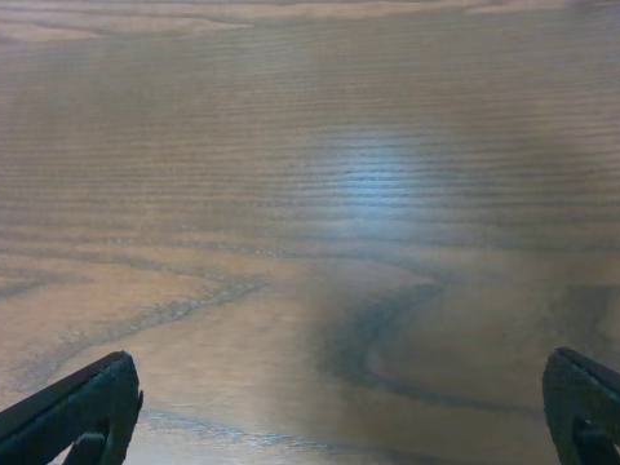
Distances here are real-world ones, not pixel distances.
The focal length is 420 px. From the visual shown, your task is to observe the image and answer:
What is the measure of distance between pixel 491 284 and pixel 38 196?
244mm

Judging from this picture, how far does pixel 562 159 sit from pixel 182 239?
0.194 metres

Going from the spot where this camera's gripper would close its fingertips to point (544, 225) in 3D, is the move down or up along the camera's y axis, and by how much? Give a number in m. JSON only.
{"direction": "up", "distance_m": 0.038}

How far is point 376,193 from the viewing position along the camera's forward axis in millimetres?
209

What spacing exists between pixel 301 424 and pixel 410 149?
14.2 cm

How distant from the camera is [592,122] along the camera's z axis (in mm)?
207

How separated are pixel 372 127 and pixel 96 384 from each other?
18.5 cm

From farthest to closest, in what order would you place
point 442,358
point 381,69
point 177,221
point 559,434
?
point 381,69 > point 177,221 > point 442,358 > point 559,434

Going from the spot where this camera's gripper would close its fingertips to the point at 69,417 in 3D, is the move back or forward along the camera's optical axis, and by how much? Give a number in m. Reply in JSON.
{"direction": "back", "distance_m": 0.020}

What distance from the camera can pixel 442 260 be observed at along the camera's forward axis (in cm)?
18.8

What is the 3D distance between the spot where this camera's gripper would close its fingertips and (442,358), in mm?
91

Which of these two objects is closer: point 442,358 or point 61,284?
point 442,358

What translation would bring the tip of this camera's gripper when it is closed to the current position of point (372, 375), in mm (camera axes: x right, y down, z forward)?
(21, 24, 76)

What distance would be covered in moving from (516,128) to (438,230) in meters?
0.074

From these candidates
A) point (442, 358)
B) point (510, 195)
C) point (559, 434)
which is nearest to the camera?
point (559, 434)

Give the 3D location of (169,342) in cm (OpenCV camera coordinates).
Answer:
(-6.2, 4.9, 19.1)

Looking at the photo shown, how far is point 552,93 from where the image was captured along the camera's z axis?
0.219 meters

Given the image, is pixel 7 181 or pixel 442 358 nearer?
pixel 442 358

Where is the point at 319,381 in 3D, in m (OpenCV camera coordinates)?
(0.004, 0.062, 0.173)

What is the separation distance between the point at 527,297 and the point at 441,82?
0.130m

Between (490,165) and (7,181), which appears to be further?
(7,181)

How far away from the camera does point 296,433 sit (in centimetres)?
16.6

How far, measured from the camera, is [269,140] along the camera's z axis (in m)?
0.235

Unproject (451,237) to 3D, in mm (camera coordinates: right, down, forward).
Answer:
(66, 2, 192)

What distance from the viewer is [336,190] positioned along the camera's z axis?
0.213m

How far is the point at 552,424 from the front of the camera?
0.294 ft

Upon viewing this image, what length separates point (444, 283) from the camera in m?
0.183
